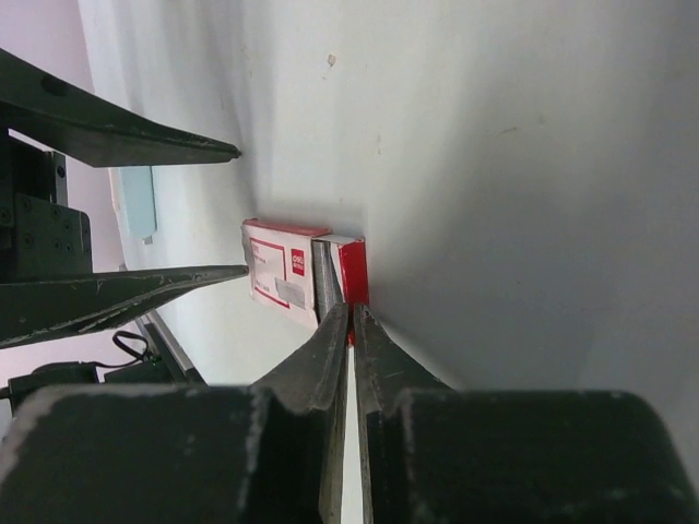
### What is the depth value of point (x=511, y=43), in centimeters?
~8.5 cm.

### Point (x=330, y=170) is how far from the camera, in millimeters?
~147 mm.

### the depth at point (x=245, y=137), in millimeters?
~199 mm.

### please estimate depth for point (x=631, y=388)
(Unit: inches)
~3.1 in.

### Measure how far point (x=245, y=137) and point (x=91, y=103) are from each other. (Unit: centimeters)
~6.2 cm.

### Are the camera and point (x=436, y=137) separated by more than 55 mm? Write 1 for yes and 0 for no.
1

